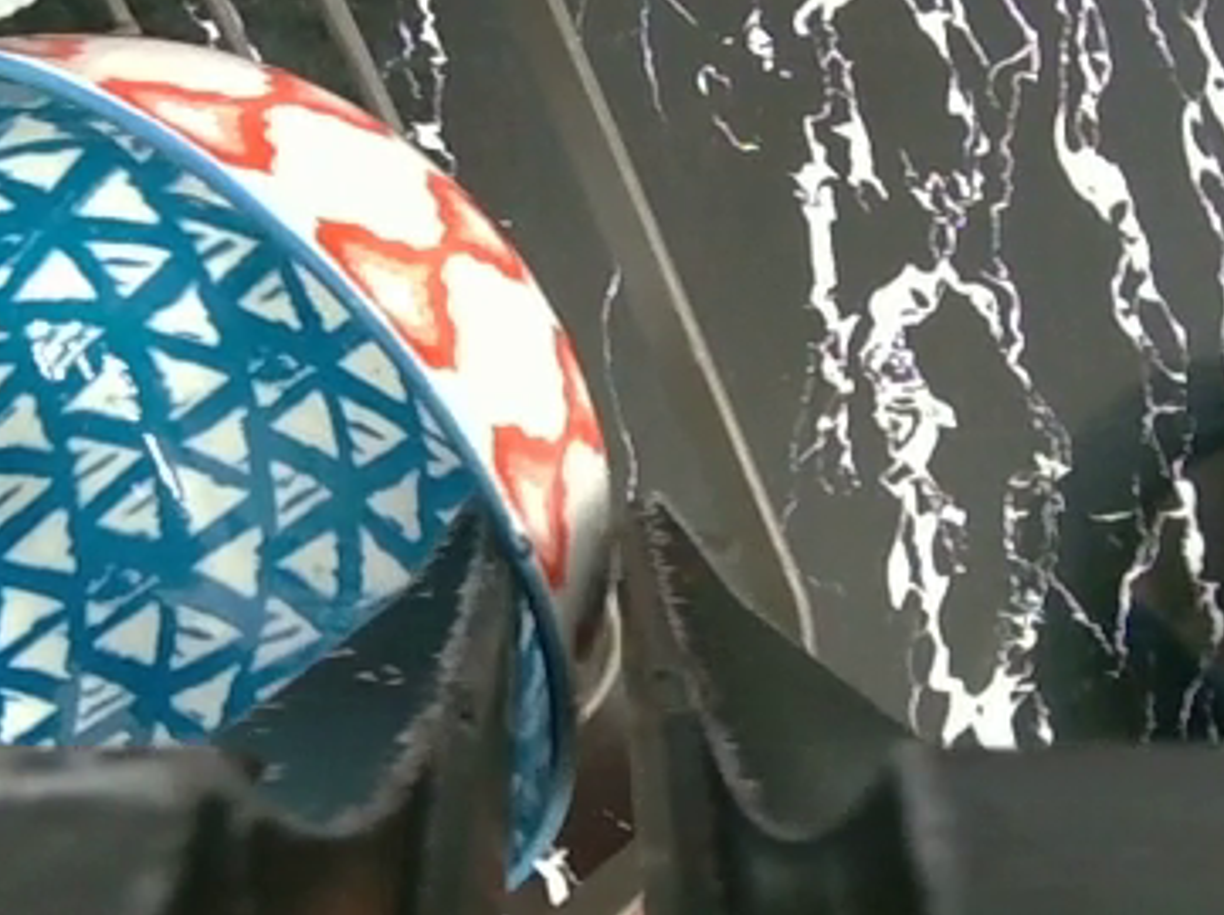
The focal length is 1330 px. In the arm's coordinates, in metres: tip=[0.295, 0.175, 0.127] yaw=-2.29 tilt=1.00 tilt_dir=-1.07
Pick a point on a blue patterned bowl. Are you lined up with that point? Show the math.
Blue patterned bowl: pixel (120, 442)
Where the gripper would land if it went straight down: (289, 478)
Gap right in the picture ≈ -0.039 m
Gap up in the picture ≈ 0.008 m
Picture right, in the arm's axes = (cos(yaw), sin(yaw)) = (cos(-2.29), sin(-2.29)) = (-0.659, -0.752)
Picture up, in the arm's axes = (-sin(yaw), cos(yaw)) = (0.752, -0.659)
Move = gap right × picture right + gap up × picture up = -0.039 × (-0.659, -0.752) + 0.008 × (0.752, -0.659) = (0.032, 0.024) m
New position = tip + move = (0.295, 0.175) + (0.032, 0.024) = (0.327, 0.199) m
Length of the move = √(0.032² + 0.024²) = 0.040 m
Lined up (within 0.02 m)? 0.040 ≥ 0.02, so no
